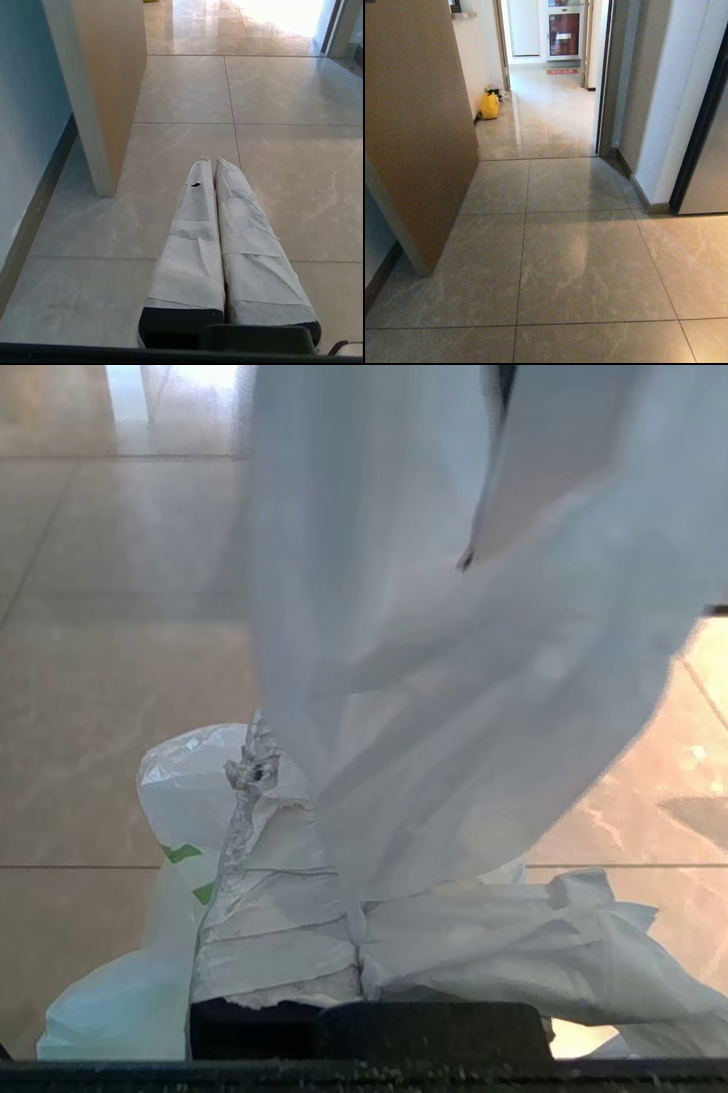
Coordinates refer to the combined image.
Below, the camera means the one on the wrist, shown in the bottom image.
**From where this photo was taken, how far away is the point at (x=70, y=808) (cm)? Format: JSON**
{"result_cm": 86.6}

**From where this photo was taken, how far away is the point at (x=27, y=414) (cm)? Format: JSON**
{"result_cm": 179.6}

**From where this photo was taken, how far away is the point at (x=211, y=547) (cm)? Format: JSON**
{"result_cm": 136.4}

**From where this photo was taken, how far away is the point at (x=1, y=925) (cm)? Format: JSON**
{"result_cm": 73.8}

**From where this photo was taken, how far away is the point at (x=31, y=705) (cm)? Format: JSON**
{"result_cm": 99.3}

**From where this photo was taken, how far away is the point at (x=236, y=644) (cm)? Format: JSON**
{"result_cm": 113.6}

